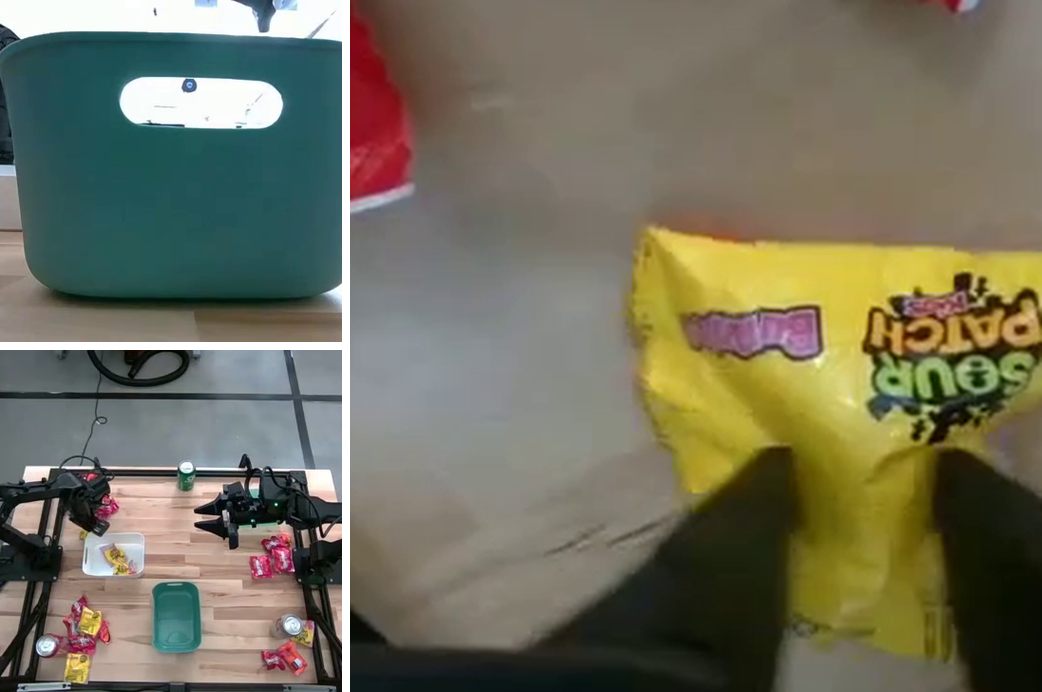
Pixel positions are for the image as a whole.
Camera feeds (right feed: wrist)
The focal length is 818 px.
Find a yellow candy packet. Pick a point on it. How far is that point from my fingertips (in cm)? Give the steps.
Where the fingertips would meet: pixel (873, 491), depth ≈ 11.0 cm
Yellow candy packet: pixel (866, 403), depth ≈ 10.1 cm
Forward = object depth − fingertip depth = 10.1 − 11.0 = -0.9 cm
Right of the fingertips ≈ -0.2 cm
Down from the fingertips ≈ -1.2 cm
Total distance = √(forward² + right² + down²) = √((-0.9)² + (-0.2)² + (-1.2)²) = 1.5 cm
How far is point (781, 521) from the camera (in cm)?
8.7
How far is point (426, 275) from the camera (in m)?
0.118
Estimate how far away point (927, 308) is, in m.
0.101
